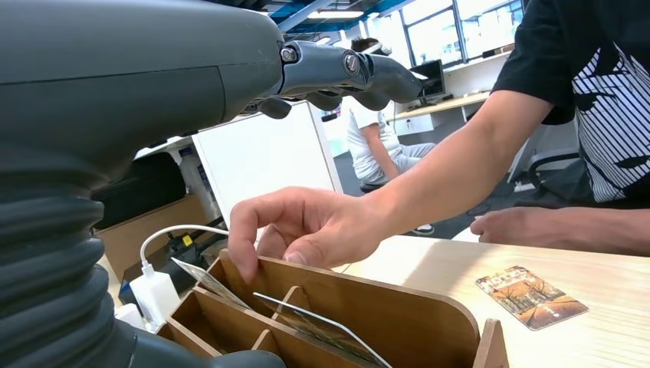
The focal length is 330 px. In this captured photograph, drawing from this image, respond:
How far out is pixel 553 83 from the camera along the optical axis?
1.268 ft

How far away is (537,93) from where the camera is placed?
1.273 ft
